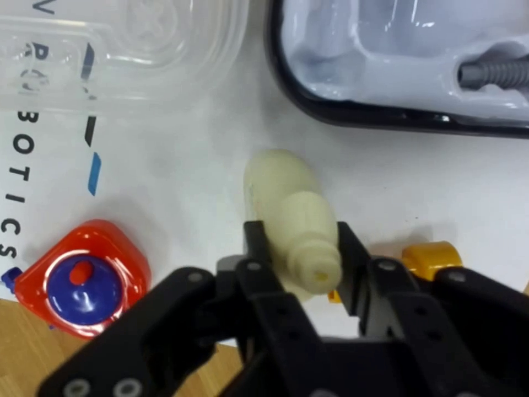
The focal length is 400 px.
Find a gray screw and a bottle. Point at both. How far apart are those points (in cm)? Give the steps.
Gray screw: pixel (522, 71), depth ≈ 15.5 cm
Bottle: pixel (289, 210), depth ≈ 15.3 cm
Gap across the image ≈ 10.4 cm
Depth gap = 15.5 - 15.3 = 0.2 cm
Total distance = √(gap across the image² + depth gap²) = √(10.4² + 0.2²) = 10.4 cm
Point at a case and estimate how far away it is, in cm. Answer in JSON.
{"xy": [401, 82], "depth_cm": 15.3}
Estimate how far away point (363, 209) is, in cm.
22.3
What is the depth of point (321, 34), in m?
0.150
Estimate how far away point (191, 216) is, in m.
0.217
